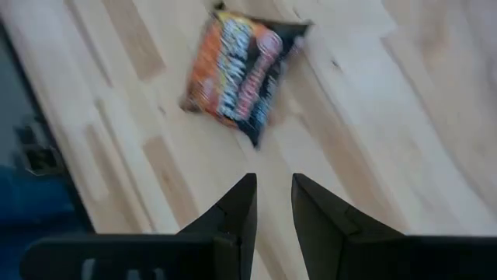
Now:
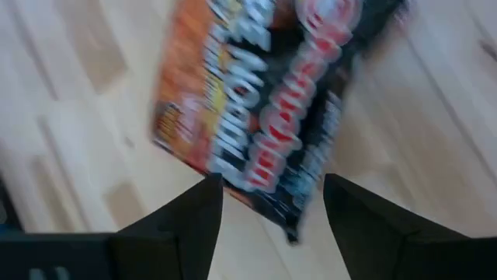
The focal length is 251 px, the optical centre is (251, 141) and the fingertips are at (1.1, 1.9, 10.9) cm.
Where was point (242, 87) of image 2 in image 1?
[234, 74]
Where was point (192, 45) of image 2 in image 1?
[211, 55]
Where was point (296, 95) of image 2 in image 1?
[257, 77]
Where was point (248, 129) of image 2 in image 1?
[236, 91]
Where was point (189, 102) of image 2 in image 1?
[207, 81]
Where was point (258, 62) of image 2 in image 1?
[241, 64]
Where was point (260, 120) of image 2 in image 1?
[241, 87]
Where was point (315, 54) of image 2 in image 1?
[264, 61]
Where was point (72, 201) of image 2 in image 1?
[116, 153]
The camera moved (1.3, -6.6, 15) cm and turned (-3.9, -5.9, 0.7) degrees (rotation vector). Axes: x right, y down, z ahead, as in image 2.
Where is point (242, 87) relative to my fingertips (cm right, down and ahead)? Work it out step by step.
Match in image 1: (234, 74)
Lens distortion: small
Without the rotation = (234, 74) rotated by (3.9, 5.9, -0.7) degrees = (259, 56)
Shift in y = 56 − 87 = -31 px
Pixels from centre = 56 − 141 = -85 px
Depth = (focal length × move down − pixels from centre × move ahead) / shift = (251 × (-6.6) − (-85) × 15) / (-31) = (-1656.6 − (-1275)) / (-31) = -381.6 / (-31) = 12.3 cm
Right of the camera = (x − centre x) × depth / focal length = (242 − 251) × 12.3 / 251 = -0.4 cm
Down from the camera = (y − centre y) × depth / focal length = (87 − 141) × 12.3 / 251 = -2.6 cm
From the fingertips = (right, down, depth) − fingertips = (-0.4, -2.6, 12.3) − (1.1, 1.9, 10.9) = (-1.5, -4.5, 1.4) cm
Is that point where the fingertips would close? no
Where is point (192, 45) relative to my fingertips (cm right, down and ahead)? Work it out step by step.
Match in image 1: (211, 55)
Lens distortion: small
Without the rotation = (211, 55) rotated by (3.9, 5.9, -0.7) degrees = (235, 37)
Shift in x = 235 − 192 = 43 px
Pixels from centre = 235 − 251 = -16 px
Depth = (focal length × move right − pixels from centre × move ahead) / shift = (251 × 1.3 − (-16) × 15) / 43 = (326.3 − (-240)) / 43 = 566.3 / 43 = 13.2 cm
Right of the camera = (x − centre x) × depth / focal length = (192 − 251) × 13.2 / 251 = -3.1 cm
Down from the camera = (y − centre y) × depth / focal length = (45 − 141) × 13.2 / 251 = -5.0 cm
From the fingertips = (right, down, depth) − fingertips = (-3.1, -5.0, 13.2) − (1.1, 1.9, 10.9) = (-4.2, -6.9, 2.3) cm
Is that point where the fingertips would close? no
